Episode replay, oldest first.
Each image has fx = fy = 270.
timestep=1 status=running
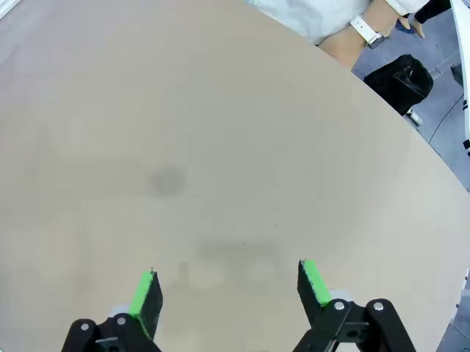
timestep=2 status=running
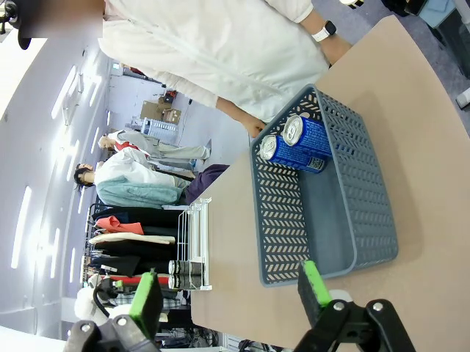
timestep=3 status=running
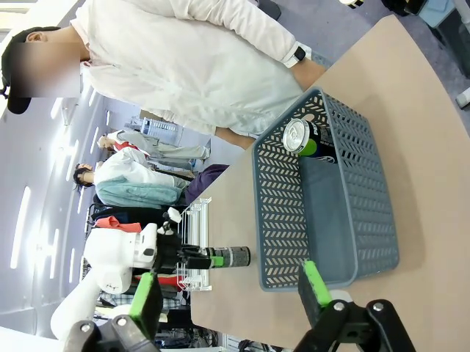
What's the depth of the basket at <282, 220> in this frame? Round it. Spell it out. twenty inches
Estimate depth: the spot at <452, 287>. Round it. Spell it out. ten inches
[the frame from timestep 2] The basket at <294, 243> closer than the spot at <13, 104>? yep
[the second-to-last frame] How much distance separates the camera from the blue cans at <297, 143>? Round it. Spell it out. eighteen inches
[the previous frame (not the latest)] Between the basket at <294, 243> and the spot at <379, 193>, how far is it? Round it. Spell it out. eight inches
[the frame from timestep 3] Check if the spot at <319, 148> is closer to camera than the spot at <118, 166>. yep
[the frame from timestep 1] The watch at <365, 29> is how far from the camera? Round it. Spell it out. seventeen inches
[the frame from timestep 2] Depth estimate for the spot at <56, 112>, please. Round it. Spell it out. one hundred thirty-seven inches
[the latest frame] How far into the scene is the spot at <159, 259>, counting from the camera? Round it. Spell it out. twenty-four inches
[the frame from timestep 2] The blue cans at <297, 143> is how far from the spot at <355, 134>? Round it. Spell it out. four inches
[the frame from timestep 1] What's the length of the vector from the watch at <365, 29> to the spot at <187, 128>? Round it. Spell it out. seventeen inches
